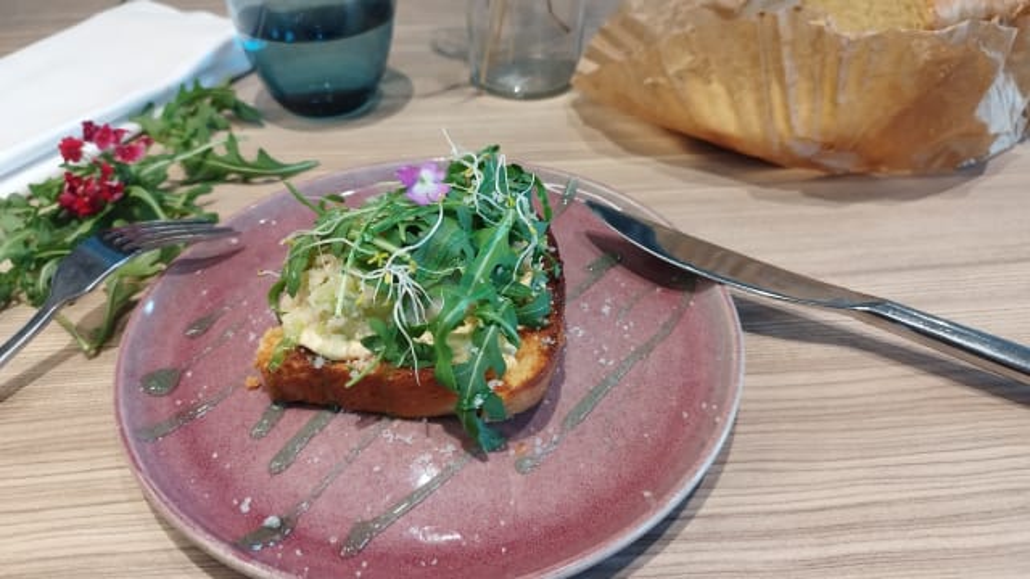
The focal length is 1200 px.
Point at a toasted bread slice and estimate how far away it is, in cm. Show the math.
Position in the image: (412, 381)
Edges: (264, 388), (557, 362)
Span in pixels = sqrt((557 - 264)**2 + (388 - 362)**2) = 294 px
True span ~ 9.9 cm
Distance = focal length * true span / span in pixels = 1200 * 9.9 / 294 = 40.4 cm
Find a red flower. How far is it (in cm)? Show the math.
Position in the image: (90, 192)
Edges: (58, 203), (119, 182)
Span in pixels = sqrt((119 - 58)**2 + (203 - 182)**2) = 65 px
True span ~ 2.7 cm
Distance = focal length * true span / span in pixels = 1200 * 2.7 / 65 = 49.8 cm
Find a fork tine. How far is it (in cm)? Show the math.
Position in the image: (163, 234)
Edges: (103, 238), (232, 229)
Span in pixels = sqrt((232 - 103)**2 + (238 - 229)**2) = 129 px
True span ~ 5.0 cm
Distance = focal length * true span / span in pixels = 1200 * 5.0 / 129 = 46.5 cm
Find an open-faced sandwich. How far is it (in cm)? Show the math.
Position in the image: (424, 298)
Edges: (256, 365), (556, 246)
Span in pixels = sqrt((556 - 256)**2 + (365 - 246)**2) = 323 px
True span ~ 11.0 cm
Distance = focal length * true span / span in pixels = 1200 * 11.0 / 323 = 40.9 cm
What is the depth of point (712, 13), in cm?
51.1
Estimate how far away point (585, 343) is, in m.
0.436
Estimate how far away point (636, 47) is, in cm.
54.7
